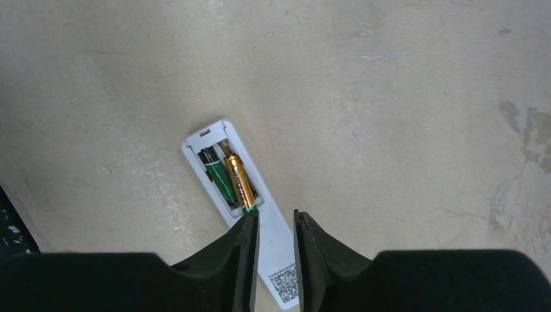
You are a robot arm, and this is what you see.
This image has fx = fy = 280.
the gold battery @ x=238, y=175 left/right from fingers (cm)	2.5 left
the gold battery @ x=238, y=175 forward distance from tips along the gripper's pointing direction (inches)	1.4
